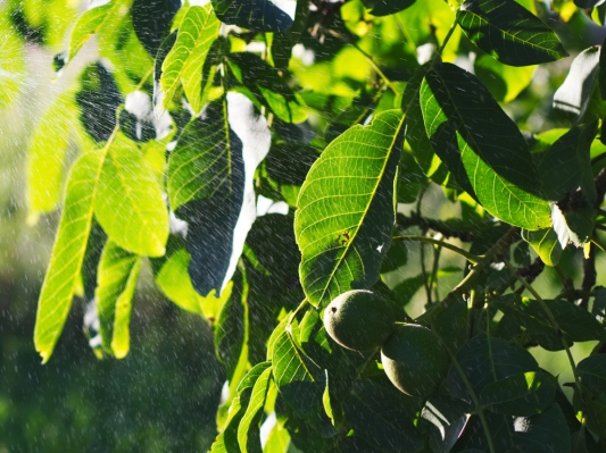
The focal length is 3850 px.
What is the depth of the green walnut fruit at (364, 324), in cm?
246.7
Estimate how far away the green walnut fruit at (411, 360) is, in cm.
247.7
